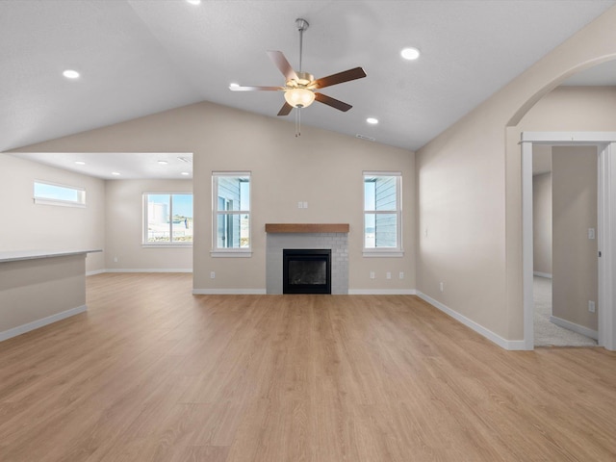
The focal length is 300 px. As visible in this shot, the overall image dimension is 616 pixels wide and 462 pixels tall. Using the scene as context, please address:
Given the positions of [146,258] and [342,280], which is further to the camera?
[146,258]

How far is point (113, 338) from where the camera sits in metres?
3.25

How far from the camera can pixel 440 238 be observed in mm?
4492

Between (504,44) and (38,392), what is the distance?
441 cm

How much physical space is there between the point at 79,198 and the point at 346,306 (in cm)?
730

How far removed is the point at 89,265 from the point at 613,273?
1002cm

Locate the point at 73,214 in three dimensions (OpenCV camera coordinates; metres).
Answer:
(-5.72, -0.41, 7.38)

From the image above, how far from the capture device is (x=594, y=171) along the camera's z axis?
10.7ft

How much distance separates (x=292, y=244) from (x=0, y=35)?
441 cm

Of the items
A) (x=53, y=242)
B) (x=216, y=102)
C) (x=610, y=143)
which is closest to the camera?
(x=610, y=143)

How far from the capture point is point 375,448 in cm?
157

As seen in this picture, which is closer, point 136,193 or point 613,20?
point 613,20

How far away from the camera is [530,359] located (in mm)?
2697

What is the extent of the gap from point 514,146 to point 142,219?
8608 millimetres

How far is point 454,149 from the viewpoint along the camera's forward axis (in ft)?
13.1

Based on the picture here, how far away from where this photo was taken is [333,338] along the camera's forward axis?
3248 millimetres

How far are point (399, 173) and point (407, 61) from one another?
284cm

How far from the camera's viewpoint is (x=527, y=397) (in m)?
2.06

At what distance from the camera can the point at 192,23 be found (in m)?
3.19

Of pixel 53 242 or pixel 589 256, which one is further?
pixel 53 242

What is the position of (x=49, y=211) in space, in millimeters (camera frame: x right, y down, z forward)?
(-5731, -438, 6699)

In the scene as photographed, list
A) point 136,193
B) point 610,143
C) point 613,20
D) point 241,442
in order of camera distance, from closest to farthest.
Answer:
point 241,442, point 613,20, point 610,143, point 136,193

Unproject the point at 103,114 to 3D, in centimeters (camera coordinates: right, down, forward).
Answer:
(-339, -194, 500)
